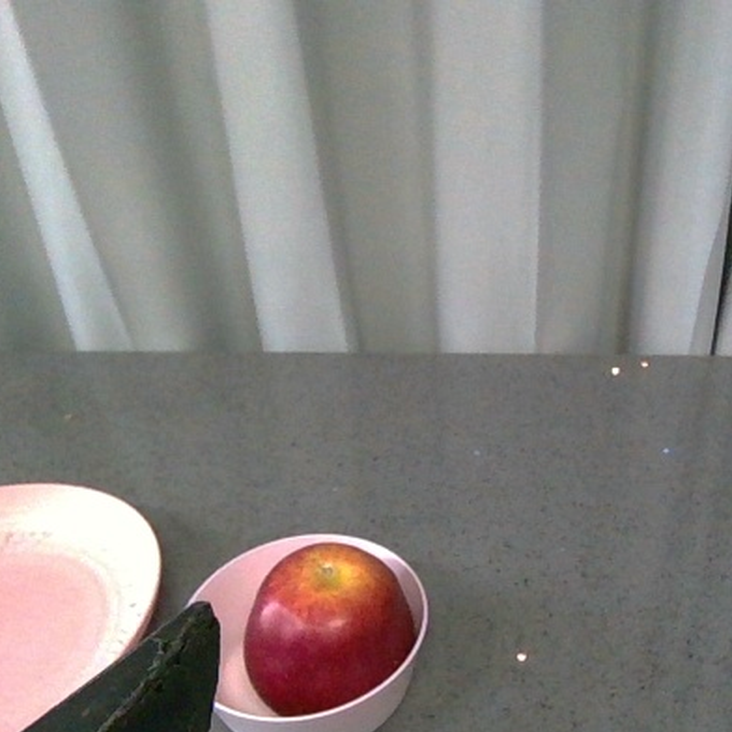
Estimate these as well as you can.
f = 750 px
Query: need width of the apple
Result: Somewhere near 81mm.
Query: Could you estimate how far the apple is from the camera?
Result: Maybe 335mm.
Query: For the log: distance between the bowl near (230, 589) and the plate near (10, 592)?
Result: Just about 156mm.
